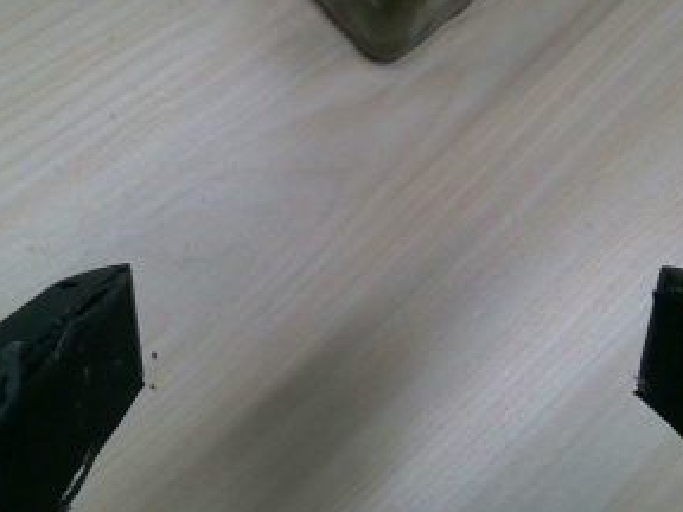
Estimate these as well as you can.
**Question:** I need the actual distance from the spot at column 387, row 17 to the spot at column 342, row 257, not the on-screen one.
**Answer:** Somewhere around 2.9 in.

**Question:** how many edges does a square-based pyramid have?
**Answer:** Eight edges

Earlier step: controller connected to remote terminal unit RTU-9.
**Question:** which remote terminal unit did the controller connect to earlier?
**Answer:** RTU-9

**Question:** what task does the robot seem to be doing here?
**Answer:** It's unclear, but the open gripper is over a light wood-grain surface, possibly about to pick something up.

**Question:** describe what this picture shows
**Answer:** A light wood-grain surface seen between two black gripper fingers, with part of a dark olive-coloured object at the top edge.

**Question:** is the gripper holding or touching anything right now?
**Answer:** Nothing visible between the fingers

